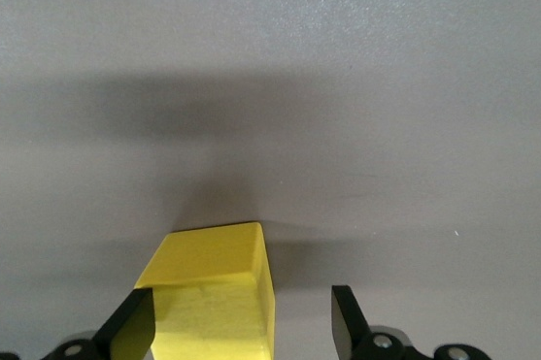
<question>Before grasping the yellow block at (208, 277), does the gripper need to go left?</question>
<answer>yes</answer>
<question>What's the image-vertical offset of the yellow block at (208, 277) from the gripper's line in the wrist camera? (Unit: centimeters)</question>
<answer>up: 1.7 cm</answer>
